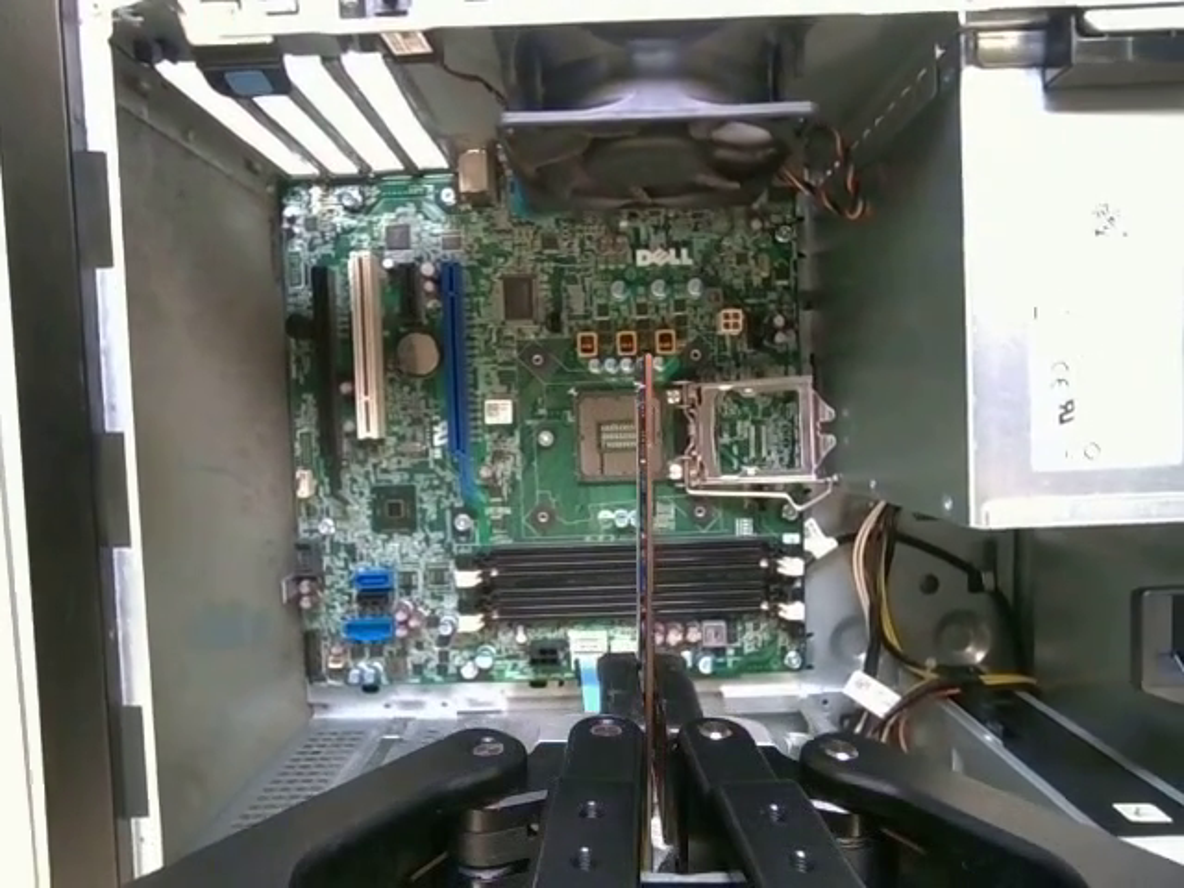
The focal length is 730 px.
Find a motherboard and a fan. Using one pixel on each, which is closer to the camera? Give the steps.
Motherboard: at (470, 337), depth ≈ 34.9 cm
Fan: at (631, 115), depth ≈ 20.3 cm
Compare the depths: 20.3 < 34.9
Closer to the camera: fan
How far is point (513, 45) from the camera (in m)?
0.202
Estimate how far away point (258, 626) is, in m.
0.318
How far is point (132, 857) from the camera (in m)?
0.205
